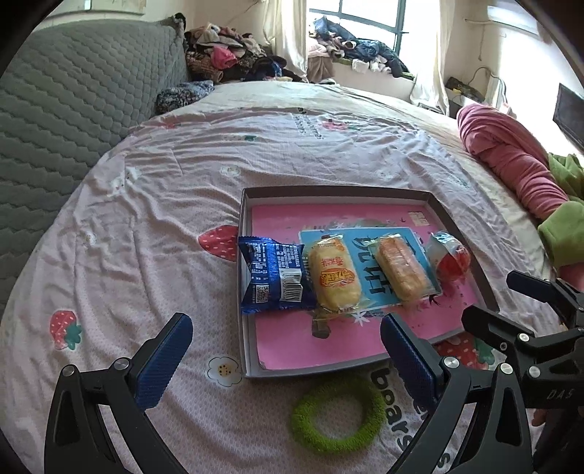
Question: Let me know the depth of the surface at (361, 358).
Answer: 0.180 m.

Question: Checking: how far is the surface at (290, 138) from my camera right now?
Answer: 0.445 m.

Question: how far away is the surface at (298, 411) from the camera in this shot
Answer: 0.140 m.

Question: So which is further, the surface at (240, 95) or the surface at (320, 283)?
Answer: The surface at (240, 95).

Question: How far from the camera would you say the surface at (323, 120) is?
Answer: 0.561 m.

